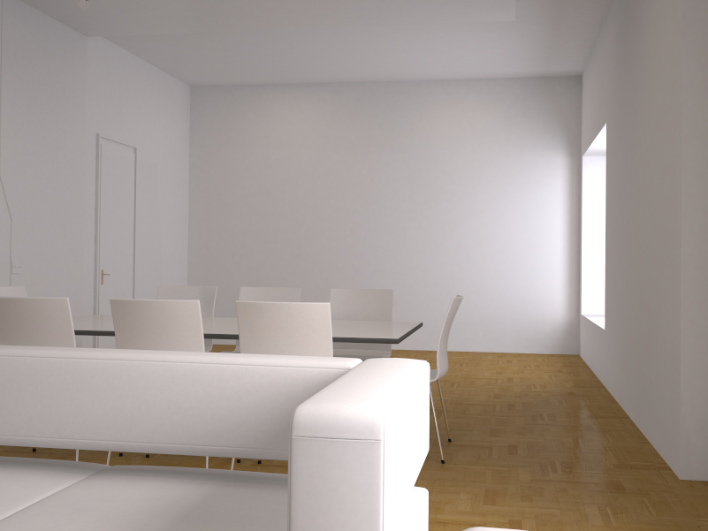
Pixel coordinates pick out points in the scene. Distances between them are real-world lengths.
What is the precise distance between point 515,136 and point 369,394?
876 centimetres

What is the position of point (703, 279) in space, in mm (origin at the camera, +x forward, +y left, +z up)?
(4051, -1828, -74)

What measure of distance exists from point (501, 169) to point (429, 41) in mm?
2230

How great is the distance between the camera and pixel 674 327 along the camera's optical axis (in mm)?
4218

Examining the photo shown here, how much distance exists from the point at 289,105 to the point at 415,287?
116 inches

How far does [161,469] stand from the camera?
7.41 ft

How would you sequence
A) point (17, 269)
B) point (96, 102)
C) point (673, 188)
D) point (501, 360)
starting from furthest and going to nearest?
1. point (501, 360)
2. point (96, 102)
3. point (17, 269)
4. point (673, 188)

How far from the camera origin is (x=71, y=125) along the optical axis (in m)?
7.55

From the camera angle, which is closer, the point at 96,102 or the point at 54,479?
the point at 54,479

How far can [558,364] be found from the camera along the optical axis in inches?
346

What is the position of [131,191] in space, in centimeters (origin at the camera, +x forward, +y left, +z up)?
(905, 255, 85)

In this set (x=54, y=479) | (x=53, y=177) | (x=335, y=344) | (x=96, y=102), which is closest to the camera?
(x=54, y=479)

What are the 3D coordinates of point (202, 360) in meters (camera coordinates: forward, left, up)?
(2.16, 0.41, -0.26)

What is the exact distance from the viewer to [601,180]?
9.46 meters

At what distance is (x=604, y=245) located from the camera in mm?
9456

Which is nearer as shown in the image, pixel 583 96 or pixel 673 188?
pixel 673 188

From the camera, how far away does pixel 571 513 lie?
138 inches

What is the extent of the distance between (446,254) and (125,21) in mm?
4812

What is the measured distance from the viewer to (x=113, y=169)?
865 centimetres

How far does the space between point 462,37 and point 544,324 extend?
148 inches

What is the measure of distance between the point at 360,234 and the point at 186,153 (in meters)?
2.61

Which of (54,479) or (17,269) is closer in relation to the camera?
(54,479)

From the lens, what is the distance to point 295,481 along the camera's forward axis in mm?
1432
